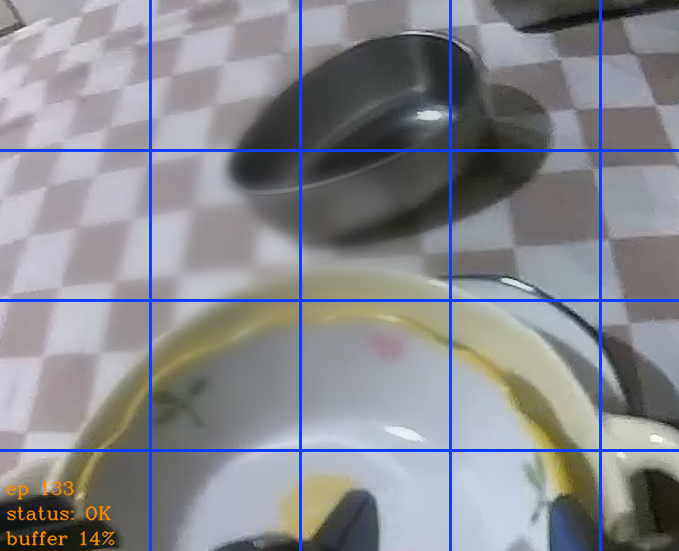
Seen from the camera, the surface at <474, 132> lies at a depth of 0.31m.
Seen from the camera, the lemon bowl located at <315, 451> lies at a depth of 0.24m.
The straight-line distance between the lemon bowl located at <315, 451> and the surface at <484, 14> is 0.28m.
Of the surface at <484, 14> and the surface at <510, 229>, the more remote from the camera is the surface at <484, 14>.
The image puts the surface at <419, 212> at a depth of 0.33m.
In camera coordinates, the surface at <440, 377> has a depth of 0.21m.
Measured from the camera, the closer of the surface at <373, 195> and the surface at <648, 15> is the surface at <373, 195>.
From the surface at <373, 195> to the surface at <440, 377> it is 0.11m.
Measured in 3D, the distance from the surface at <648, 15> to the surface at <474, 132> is 0.15m.
